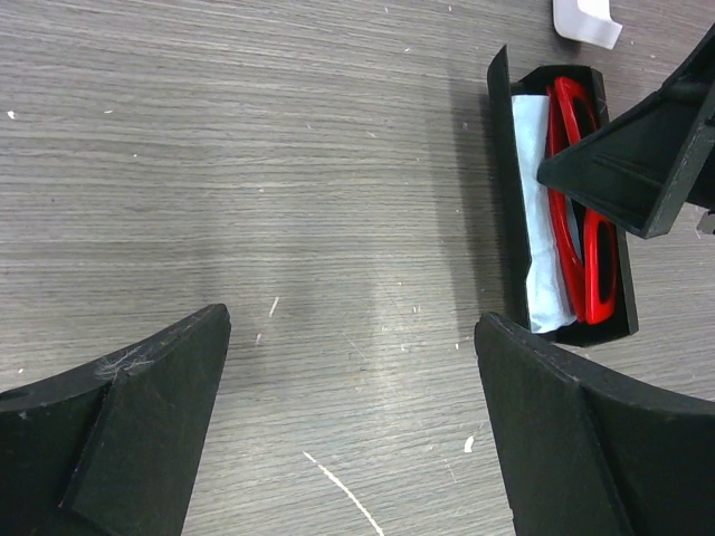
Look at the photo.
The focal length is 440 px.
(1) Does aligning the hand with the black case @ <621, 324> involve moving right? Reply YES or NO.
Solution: YES.
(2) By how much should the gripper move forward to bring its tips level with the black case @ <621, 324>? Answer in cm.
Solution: 5.5 centimetres.
